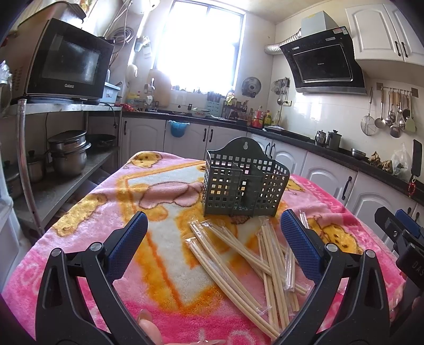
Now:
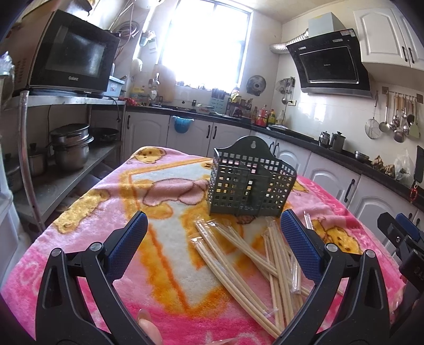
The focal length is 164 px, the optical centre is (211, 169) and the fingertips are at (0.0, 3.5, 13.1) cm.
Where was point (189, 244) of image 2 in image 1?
[183, 244]
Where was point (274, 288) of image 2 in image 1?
[268, 286]
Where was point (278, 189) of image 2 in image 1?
[272, 189]
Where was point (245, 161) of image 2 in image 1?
[238, 162]
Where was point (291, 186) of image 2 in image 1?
[284, 185]
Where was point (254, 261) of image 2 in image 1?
[247, 260]
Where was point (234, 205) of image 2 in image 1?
[228, 206]
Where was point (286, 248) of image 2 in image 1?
[280, 246]
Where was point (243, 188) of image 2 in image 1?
[236, 188]
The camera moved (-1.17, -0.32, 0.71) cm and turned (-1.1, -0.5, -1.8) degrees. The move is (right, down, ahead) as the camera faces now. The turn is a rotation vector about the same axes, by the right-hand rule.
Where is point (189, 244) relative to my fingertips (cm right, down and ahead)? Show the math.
Match in image 1: (183, 244)
Lens distortion: small
Corrected for the turn = (183, 244) rotated by (1.1, 0.5, 1.8) degrees = (182, 239)
Disparity in x = 182 - 189 = -7 px, too small to triangulate
Estimated depth: about 23.5 cm
Right of the camera: about -3.5 cm
Down from the camera: about 11.7 cm
Offset = (right, down, depth) - fingertips = (-3.5, 11.7, 23.5) - (0.0, 3.5, 13.1) = (-3.5, 8.2, 10.4) cm
Would closing now pinch that exact spot? no
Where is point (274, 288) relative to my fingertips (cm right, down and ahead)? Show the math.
Match in image 1: (268, 286)
Lens distortion: too large to triangulate
Estimated depth: about 16.1 cm
Right of the camera: about 8.3 cm
Down from the camera: about 15.6 cm
Offset = (right, down, depth) - fingertips = (8.3, 15.6, 16.1) - (0.0, 3.5, 13.1) = (8.3, 12.1, 3.0) cm
Would closing now pinch that exact spot? no
